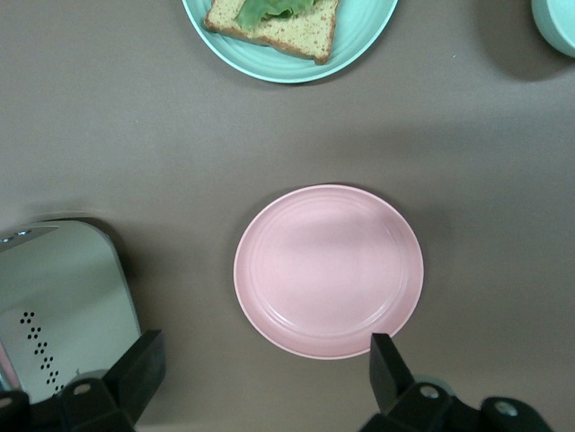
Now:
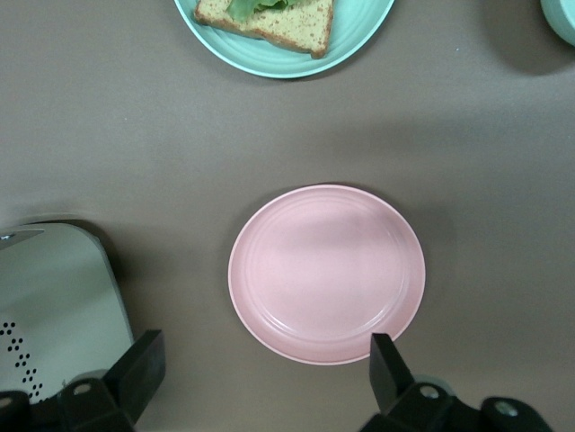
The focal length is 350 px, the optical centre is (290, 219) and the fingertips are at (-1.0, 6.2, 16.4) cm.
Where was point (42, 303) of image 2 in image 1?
[58, 296]
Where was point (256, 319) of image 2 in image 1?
[260, 315]
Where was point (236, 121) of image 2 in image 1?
[243, 124]
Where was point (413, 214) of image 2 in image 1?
[412, 214]
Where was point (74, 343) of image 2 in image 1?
[87, 335]
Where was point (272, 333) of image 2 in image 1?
[276, 328]
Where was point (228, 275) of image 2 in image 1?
[233, 272]
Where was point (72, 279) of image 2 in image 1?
[85, 274]
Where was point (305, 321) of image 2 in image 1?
[308, 317]
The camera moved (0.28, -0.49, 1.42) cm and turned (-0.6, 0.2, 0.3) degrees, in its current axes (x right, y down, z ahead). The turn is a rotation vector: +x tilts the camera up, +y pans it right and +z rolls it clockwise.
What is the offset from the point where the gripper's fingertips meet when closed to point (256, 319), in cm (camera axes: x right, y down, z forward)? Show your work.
Same point in image 1: (260, 315)
Lens distortion: small
Corrected for the turn = (260, 315) rotated by (0.6, -0.2, -0.3) degrees = (259, 311)
Parallax in y = 311 − 319 = -8 px, too small to triangulate
Estimated depth ≈ 37.9 cm
Right of the camera = (x − centre x) × depth ÷ focal length = (256 − 290) × 37.9 ÷ 350 = -3.7 cm
Down from the camera = (y − centre y) × depth ÷ focal length = (319 − 219) × 37.9 ÷ 350 = 10.8 cm
From the fingertips = (right, down, depth) − fingertips = (-3.7, 10.8, 37.9) − (-1.0, 6.2, 16.4) = (-2.7, 4.6, 21.5) cm
Would the fingertips close on that exact spot? no
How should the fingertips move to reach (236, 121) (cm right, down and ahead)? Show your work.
Same point in image 1: (243, 124)
Lens distortion: small
Corrected for the turn = (243, 124) rotated by (0.6, -0.2, -0.3) degrees = (241, 120)
Parallax in x = 241 − 236 = 5 px, too small to triangulate
Estimated depth ≈ 33.9 cm
Right of the camera = (x − centre x) × depth ÷ focal length = (236 − 290) × 33.9 ÷ 350 = -5.2 cm
Down from the camera = (y − centre y) × depth ÷ focal length = (121 − 219) × 33.9 ÷ 350 = -9.5 cm
From the fingertips = (right, down, depth) − fingertips = (-5.2, -9.5, 33.9) − (-1.0, 6.2, 16.4) = (-4.2, -15.7, 17.5) cm
Would the fingertips close on that exact spot? no
